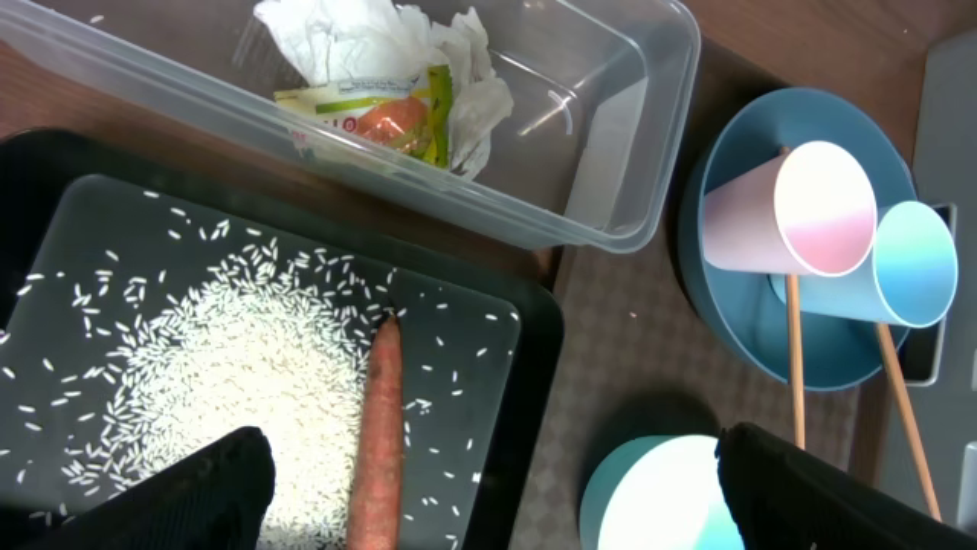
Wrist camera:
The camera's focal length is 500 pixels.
### If a perception system reported the carrot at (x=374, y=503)'s side relative to the gripper in the camera view with left and right swapped by a bug, which side would it report, left or right?
right

### From the camera's perspective, is 'to the left of the light-blue cup at (x=896, y=291)' a wrong description of where the carrot is?
no

### Pushing a blind up over this picture from the bottom, which disappears first: the pink cup at (x=819, y=211) or the carrot?
the carrot

### If the robot turns its camera a little to the right, does the pink cup at (x=819, y=211) move toward the middle of the view?
yes

